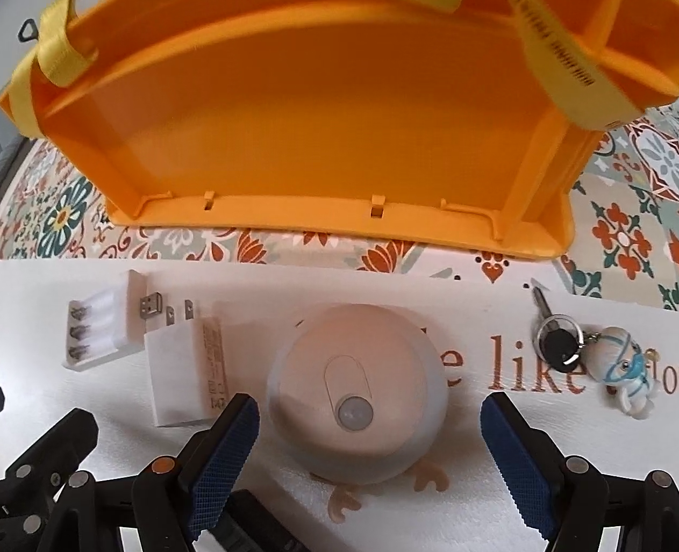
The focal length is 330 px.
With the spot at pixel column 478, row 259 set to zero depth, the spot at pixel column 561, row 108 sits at -9.1 cm.
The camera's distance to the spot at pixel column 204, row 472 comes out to 7.1 cm.
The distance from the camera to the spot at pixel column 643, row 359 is 9.7 cm.
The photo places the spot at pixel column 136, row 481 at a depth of 6.1 cm.
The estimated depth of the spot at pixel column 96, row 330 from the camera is 17.1 cm.
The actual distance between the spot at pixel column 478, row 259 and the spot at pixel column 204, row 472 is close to 14.8 cm.
